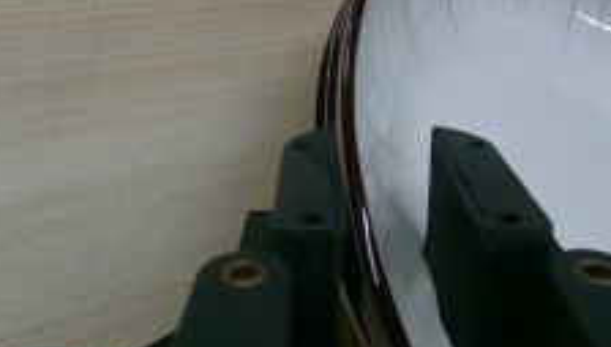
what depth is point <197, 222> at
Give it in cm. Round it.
14 cm

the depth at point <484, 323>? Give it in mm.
76 mm

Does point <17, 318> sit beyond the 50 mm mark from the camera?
yes

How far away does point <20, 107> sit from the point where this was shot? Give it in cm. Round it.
14 cm

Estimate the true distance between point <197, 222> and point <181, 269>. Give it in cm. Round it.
1 cm

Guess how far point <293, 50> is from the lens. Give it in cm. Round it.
17 cm

